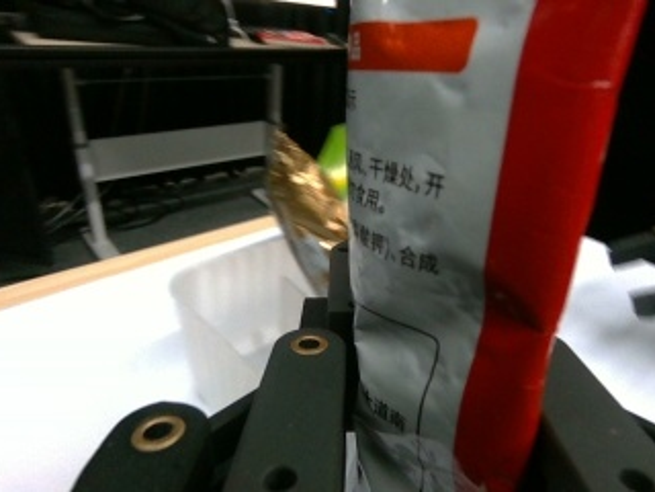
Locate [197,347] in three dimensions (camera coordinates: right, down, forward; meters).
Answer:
(-0.080, 0.063, 0.282)

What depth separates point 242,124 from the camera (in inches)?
76.10

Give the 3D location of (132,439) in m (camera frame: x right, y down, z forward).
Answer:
(-0.025, 0.025, 0.060)

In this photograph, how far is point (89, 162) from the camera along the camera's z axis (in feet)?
5.057

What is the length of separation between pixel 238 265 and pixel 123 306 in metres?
0.135

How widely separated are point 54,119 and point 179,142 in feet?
1.382

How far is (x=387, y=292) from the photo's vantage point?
0.065m

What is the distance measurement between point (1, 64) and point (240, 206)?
4.155ft

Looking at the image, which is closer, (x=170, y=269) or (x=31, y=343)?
(x=31, y=343)

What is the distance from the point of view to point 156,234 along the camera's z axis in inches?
72.41

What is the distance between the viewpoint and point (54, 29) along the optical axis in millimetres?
1066

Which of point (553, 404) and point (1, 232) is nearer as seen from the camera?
point (553, 404)

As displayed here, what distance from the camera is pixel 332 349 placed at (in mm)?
75

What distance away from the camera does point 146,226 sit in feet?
6.172

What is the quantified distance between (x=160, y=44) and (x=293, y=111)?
1086 mm

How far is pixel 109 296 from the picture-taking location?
1.316 ft

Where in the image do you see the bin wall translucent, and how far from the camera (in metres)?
[230, 308], 0.332 metres
